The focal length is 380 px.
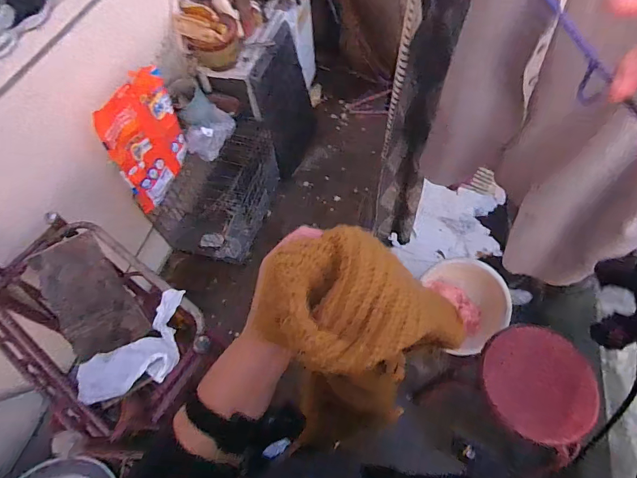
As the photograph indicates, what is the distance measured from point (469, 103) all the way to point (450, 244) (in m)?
0.997

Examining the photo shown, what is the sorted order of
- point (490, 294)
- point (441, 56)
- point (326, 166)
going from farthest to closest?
point (326, 166) > point (490, 294) > point (441, 56)

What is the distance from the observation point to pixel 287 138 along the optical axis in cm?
194.9

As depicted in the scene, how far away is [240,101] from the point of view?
1539mm

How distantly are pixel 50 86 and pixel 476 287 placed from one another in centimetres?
148.3

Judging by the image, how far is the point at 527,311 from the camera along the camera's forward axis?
1426mm

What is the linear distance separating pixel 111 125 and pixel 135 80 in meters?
0.162

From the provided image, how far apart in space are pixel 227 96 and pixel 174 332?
1044 millimetres

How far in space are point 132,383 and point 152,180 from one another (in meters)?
0.736

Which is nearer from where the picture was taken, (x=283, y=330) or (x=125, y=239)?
(x=283, y=330)

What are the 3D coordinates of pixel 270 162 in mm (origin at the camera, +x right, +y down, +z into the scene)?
(-205, -328, 1637)

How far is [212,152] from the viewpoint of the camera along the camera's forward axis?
1387 millimetres

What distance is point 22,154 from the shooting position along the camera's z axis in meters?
1.037

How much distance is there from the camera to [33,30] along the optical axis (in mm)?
942

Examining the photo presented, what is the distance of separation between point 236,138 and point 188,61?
0.330 meters

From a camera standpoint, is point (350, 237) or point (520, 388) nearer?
point (350, 237)

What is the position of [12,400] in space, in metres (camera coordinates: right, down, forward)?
(-0.839, 0.443, 1.037)

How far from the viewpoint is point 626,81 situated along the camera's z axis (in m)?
0.248

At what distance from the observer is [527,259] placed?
29.98 inches

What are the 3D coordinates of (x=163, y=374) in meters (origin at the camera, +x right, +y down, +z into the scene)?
(-0.323, 0.282, 0.792)

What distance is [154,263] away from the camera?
1.648 meters

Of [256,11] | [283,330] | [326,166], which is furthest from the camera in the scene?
[326,166]

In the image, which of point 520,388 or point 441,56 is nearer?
point 441,56
